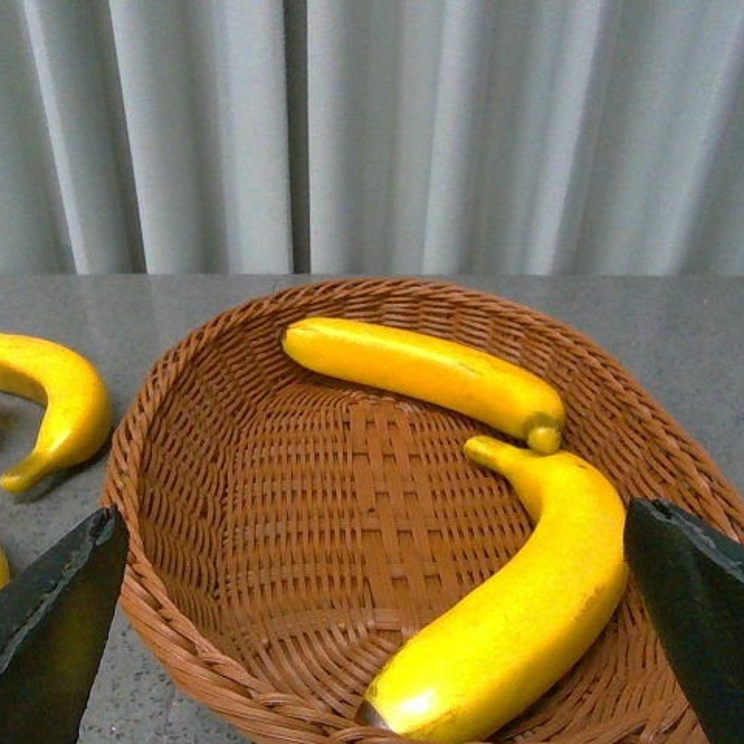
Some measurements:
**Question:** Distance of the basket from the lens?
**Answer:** ~315 millimetres

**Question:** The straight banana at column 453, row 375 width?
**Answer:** ~40 millimetres

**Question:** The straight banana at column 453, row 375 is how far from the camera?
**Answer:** ~367 millimetres

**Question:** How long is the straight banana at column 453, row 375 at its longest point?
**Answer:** ~176 millimetres

